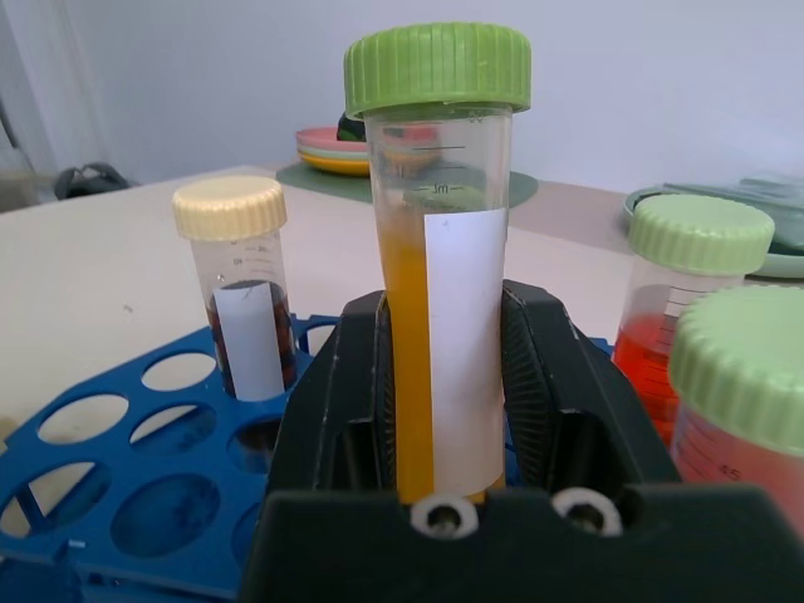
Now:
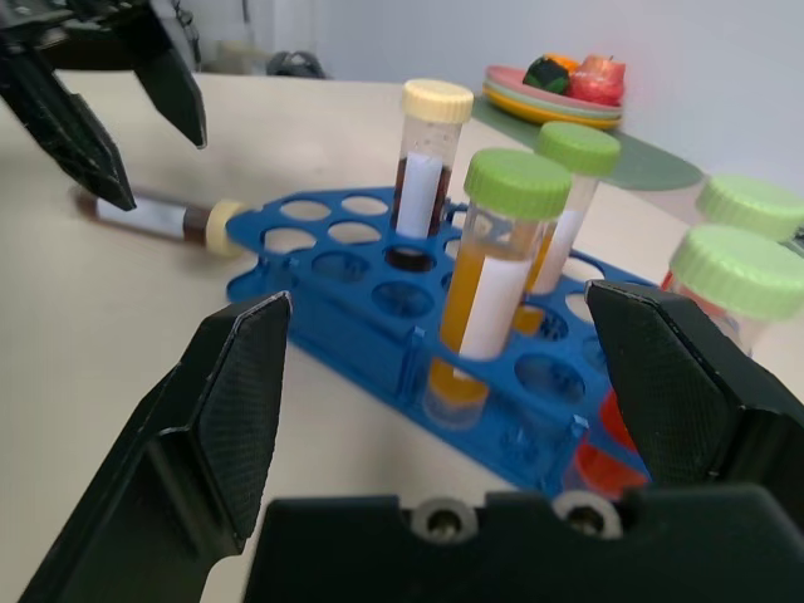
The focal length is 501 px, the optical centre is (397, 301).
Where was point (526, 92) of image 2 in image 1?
[345, 148]
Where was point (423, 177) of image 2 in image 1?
[249, 316]
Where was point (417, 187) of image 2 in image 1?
[245, 331]
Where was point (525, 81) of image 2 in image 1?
[339, 137]
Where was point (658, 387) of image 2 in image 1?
on the gripper
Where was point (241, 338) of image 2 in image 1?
on the gripper
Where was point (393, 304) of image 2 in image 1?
hidden
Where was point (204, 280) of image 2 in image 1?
out of view
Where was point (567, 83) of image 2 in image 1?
hidden
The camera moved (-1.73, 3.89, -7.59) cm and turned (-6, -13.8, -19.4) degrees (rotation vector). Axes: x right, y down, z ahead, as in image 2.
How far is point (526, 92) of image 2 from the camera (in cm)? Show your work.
Same point in image 1: (345, 148)
Lens distortion: small
Without the rotation = (345, 148) rotated by (6, 13.8, 19.4) degrees = (531, 98)
Disparity in y = 98 - 92 = 6 px, too small to triangulate
Depth by eye ≈ 64.1 cm
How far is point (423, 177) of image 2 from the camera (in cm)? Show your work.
Same point in image 1: (249, 316)
Lens distortion: small
Without the rotation = (249, 316) rotated by (6, 13.8, 19.4) degrees = (383, 236)
Disparity in y = 236 - 177 = 59 px
Pixels from centre = 236 - 301 = -65 px
Depth = (focal length · move down - pixels from centre · move ahead) / disparity = (501 · 3.89 - (-65) · (-7.59)) / 59 = (1948.89 - 493.35) / 59 = 1455.54 / 59 = 24.7 cm
